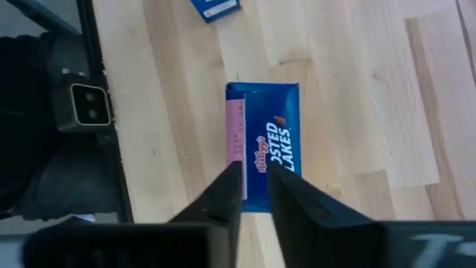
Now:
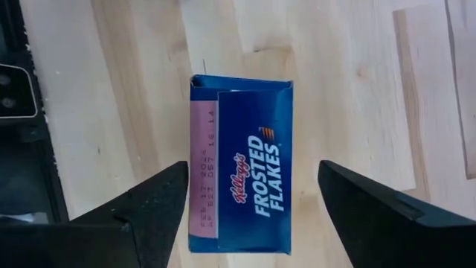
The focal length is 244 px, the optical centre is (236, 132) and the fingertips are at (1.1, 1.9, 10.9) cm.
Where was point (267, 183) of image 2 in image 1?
[281, 157]
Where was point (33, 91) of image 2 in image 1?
[107, 105]
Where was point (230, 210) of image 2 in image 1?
[255, 178]
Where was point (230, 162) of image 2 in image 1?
[254, 142]
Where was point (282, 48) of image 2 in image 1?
[303, 59]
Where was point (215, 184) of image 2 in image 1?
[244, 158]
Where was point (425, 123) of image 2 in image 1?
[445, 119]
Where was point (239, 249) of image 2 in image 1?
[262, 207]
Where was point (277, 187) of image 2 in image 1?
[289, 161]
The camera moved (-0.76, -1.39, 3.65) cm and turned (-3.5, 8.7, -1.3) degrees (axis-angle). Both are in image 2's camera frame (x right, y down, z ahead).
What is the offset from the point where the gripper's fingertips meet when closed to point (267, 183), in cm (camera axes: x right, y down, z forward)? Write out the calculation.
Match in image 1: (281, 157)
Lens distortion: small
With the camera's turn undone = (281, 157) rotated by (3.5, -8.7, 1.3) degrees = (243, 142)
Disparity in y = 142 - 183 = -41 px
Pixels from centre = 142 - 132 = 10 px
Depth = (focal length * move down - pixels from centre * move ahead) / disparity = (244 * (-1.39) - 10 * 3.65) / (-41) = (-339.16 - 36.5) / (-41) = -375.66 / (-41) = 9.2 cm
Right of the camera = (x - centre x) * depth / focal length = (267 - 236) * 9.2 / 244 = 1.2 cm
Down from the camera = (y - centre y) * depth / focal length = (183 - 132) * 9.2 / 244 = 1.9 cm
Offset = (right, down, depth) - fingertips = (1.2, 1.9, 9.2) - (1.1, 1.9, 10.9) = (0.1, 0.0, -1.7) cm
Would closing now pinch that exact spot? yes
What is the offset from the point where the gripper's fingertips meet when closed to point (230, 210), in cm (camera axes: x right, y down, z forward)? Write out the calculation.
Match in image 1: (255, 178)
Lens distortion: small
With the camera's turn undone = (255, 178) rotated by (3.5, -8.7, 1.3) degrees = (217, 163)
Disparity in y = 163 - 210 = -47 px
Pixels from centre = 163 - 132 = 31 px
Depth = (focal length * move down - pixels from centre * move ahead) / disparity = (244 * (-1.39) - 31 * 3.65) / (-47) = (-339.16 - 113.15) / (-47) = -452.31 / (-47) = 9.6 cm
Right of the camera = (x - centre x) * depth / focal length = (230 - 236) * 9.6 / 244 = -0.2 cm
Down from the camera = (y - centre y) * depth / focal length = (210 - 132) * 9.6 / 244 = 3.1 cm
Offset = (right, down, depth) - fingertips = (-0.2, 3.1, 9.6) - (1.1, 1.9, 10.9) = (-1.3, 1.2, -1.3) cm
Would closing now pinch that exact spot? yes
